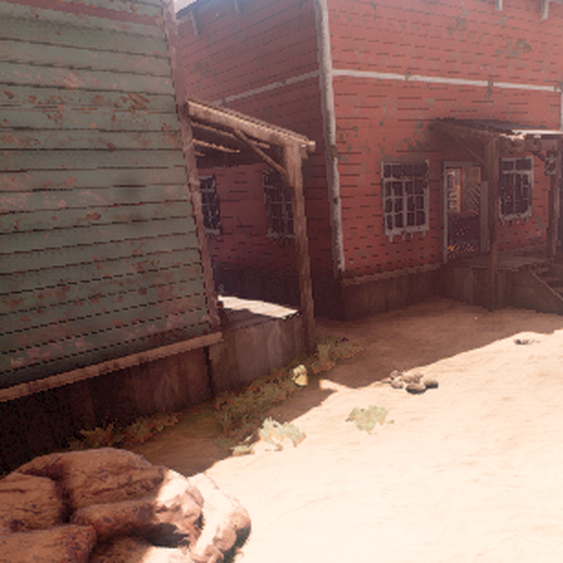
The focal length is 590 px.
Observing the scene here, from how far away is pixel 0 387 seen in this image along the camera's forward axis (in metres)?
7.18

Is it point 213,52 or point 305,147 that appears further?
point 213,52

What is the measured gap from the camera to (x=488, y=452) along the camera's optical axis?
6316 mm

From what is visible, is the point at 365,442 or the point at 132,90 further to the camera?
the point at 132,90

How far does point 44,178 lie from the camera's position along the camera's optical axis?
7539 millimetres

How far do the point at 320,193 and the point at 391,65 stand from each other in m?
3.02

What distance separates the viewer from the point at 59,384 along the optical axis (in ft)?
24.7

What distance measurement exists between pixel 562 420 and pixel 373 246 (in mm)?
7111

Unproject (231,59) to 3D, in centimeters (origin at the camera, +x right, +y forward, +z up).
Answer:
(-99, 1530, 496)

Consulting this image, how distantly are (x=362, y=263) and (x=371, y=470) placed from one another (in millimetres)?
7380

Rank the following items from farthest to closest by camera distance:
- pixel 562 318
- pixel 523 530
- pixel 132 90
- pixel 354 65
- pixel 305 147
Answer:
1. pixel 354 65
2. pixel 562 318
3. pixel 305 147
4. pixel 132 90
5. pixel 523 530

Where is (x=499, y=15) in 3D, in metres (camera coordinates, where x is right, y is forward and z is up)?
(5.26, 14.77, 6.14)

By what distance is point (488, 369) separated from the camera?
898cm

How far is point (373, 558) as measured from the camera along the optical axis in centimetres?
464

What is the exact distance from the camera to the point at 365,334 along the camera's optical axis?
38.9 ft

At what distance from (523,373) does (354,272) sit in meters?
5.19

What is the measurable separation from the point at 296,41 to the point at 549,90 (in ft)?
24.4

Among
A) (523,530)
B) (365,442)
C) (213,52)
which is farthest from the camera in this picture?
(213,52)

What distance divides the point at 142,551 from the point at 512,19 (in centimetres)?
1505

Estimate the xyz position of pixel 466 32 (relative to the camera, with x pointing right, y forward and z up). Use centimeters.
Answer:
(432, 1426, 553)

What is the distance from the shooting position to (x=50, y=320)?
7554 millimetres

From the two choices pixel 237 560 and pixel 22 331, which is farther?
pixel 22 331

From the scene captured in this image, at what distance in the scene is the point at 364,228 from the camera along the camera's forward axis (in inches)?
518
